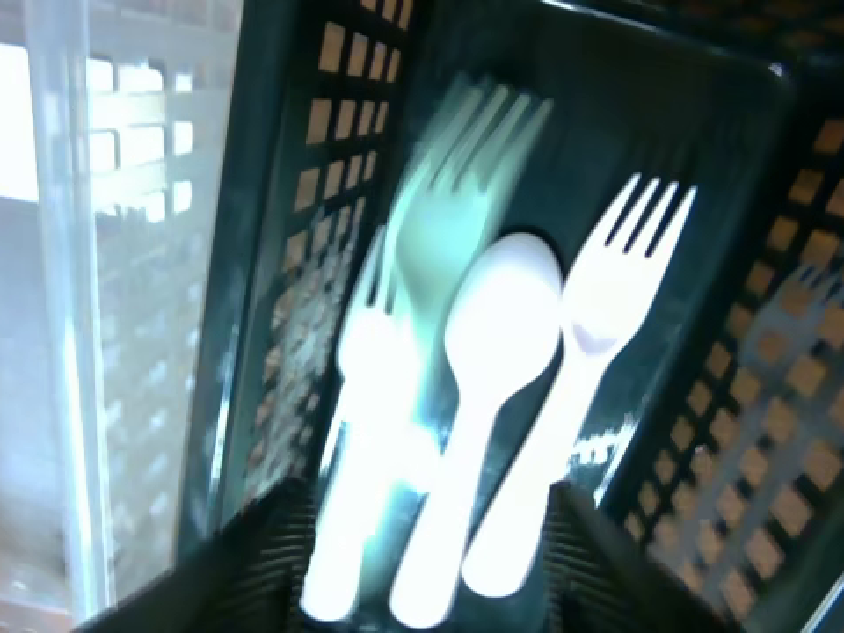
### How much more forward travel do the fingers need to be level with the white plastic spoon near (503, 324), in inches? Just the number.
3.3

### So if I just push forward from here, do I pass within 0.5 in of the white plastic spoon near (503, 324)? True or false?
false

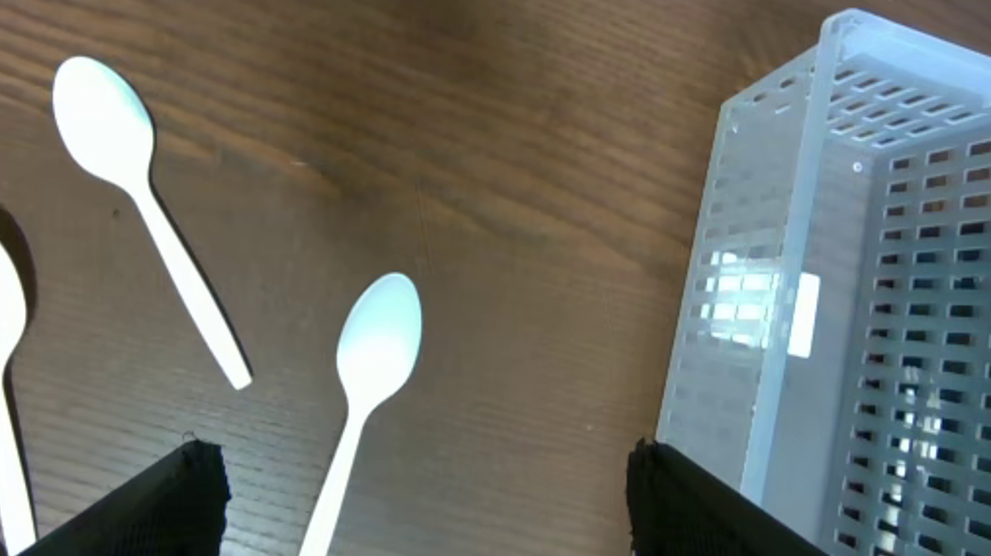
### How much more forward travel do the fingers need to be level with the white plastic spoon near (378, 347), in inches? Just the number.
7.1

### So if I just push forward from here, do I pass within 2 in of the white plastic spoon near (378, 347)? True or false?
false

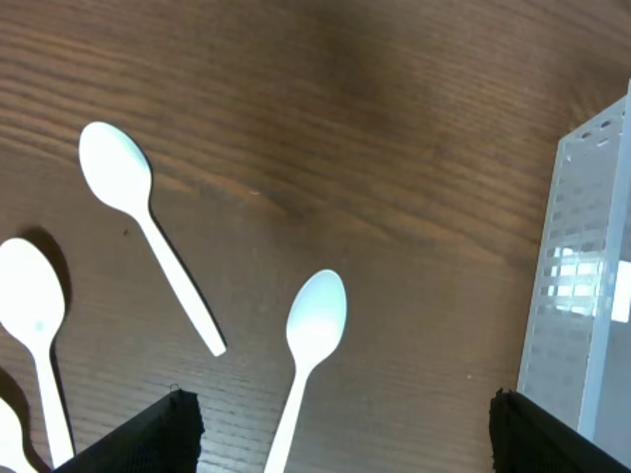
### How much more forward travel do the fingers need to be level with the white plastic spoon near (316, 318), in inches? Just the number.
7.2

